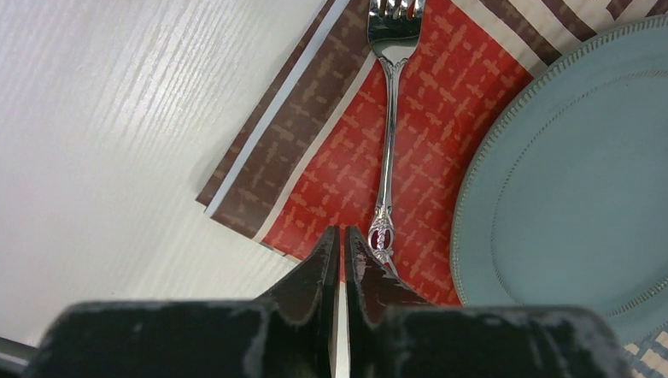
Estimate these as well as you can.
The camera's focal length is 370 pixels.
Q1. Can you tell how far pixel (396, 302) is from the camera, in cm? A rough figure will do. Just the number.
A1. 8

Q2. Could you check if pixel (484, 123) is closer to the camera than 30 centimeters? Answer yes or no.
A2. yes

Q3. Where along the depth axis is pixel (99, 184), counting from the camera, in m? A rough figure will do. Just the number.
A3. 0.19

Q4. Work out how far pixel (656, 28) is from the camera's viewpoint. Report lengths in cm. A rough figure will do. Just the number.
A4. 17

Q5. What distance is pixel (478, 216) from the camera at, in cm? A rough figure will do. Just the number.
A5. 20

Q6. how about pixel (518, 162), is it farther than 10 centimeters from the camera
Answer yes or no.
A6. yes

